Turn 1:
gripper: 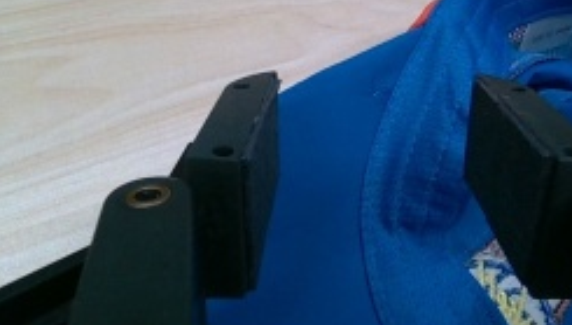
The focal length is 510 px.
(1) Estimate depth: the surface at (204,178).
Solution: Around 8.0 centimeters.
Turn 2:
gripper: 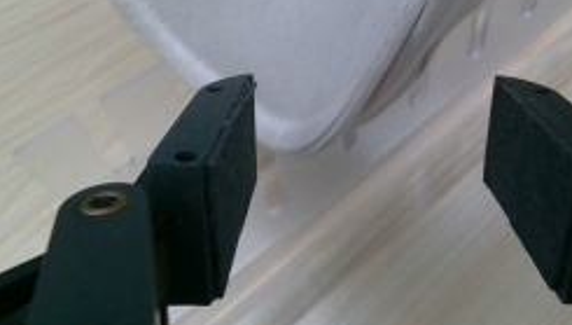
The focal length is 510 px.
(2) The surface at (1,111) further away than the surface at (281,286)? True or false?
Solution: True.
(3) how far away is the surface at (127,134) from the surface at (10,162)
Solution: Around 10.5 centimeters.
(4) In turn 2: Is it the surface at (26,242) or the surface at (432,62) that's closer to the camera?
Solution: The surface at (432,62).
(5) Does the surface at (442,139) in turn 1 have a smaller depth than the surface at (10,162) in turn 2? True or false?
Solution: True.
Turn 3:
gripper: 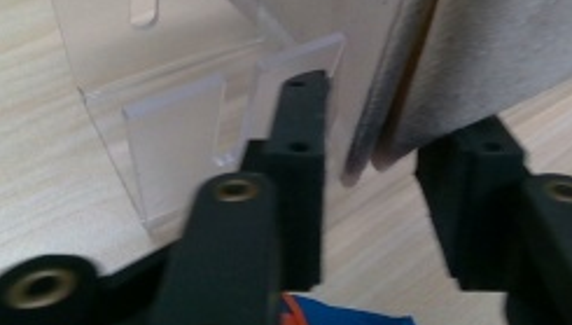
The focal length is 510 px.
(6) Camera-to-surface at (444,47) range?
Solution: Around 7.7 centimeters.
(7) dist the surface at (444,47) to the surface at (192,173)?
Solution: Around 9.7 centimeters.
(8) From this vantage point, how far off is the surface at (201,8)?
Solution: Around 19.5 centimeters.
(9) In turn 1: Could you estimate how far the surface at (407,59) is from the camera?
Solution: Around 14.4 centimeters.
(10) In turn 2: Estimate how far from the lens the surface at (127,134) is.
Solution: Around 21.9 centimeters.
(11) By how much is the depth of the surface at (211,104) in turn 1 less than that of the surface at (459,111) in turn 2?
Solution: 6.1 centimeters.
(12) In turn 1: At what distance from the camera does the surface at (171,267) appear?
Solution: Around 6.3 centimeters.
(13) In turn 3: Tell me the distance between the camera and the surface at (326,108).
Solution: Around 9.6 centimeters.
